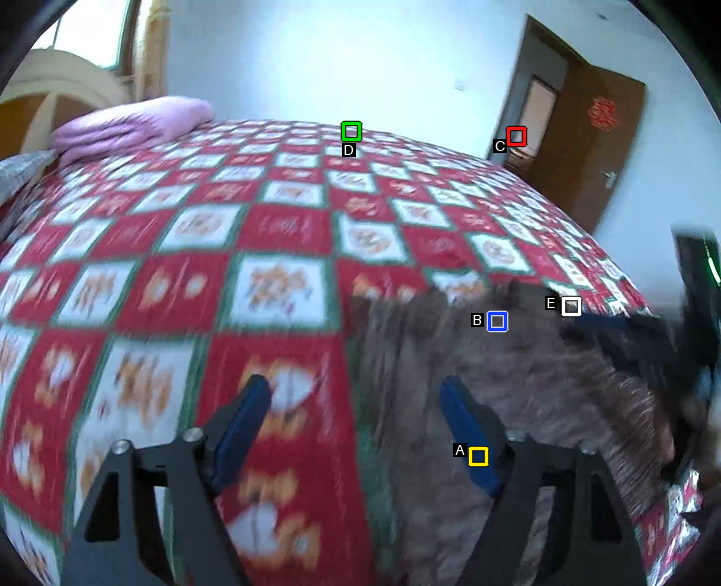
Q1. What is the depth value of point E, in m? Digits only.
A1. 0.264

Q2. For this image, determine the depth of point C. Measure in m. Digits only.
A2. 3.074

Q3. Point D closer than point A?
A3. No

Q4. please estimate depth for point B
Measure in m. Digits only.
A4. 0.227

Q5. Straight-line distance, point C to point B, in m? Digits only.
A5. 4.547

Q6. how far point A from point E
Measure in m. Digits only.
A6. 0.308

